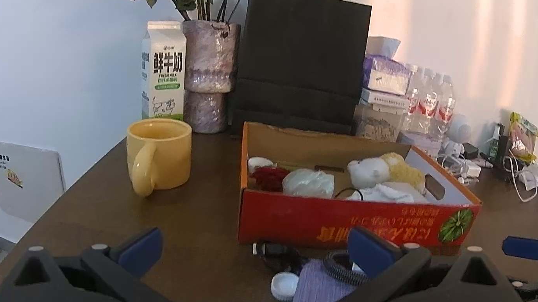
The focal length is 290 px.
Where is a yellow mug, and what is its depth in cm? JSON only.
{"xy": [159, 157], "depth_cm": 37.2}
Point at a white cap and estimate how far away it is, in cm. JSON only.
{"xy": [285, 285], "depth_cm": 25.2}
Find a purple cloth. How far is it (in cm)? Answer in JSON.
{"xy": [317, 287], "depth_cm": 22.8}
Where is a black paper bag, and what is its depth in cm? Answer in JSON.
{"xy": [299, 61], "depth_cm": 56.7}
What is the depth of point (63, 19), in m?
0.624
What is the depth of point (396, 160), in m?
0.462
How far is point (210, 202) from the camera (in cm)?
38.7
